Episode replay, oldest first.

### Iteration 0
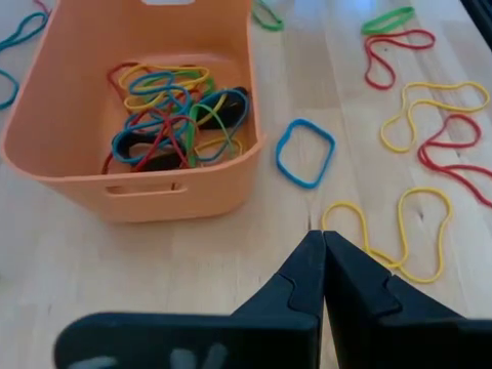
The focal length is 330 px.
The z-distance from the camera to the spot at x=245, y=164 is 183 mm.
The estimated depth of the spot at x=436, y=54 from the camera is 337 mm.

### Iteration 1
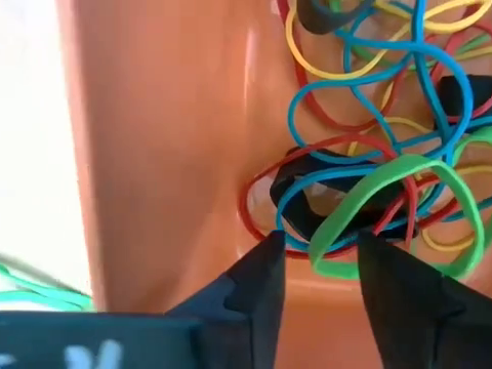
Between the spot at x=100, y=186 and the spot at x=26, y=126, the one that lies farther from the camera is the spot at x=26, y=126.
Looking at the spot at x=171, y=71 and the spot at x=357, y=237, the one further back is the spot at x=357, y=237.
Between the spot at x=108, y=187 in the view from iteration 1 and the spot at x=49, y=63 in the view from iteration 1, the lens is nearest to the spot at x=108, y=187 in the view from iteration 1.
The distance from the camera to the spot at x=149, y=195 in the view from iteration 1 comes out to 75 mm.
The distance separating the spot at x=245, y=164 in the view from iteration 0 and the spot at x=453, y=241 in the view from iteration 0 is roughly 167 mm.
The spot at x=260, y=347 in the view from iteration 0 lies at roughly 35 mm from the camera.
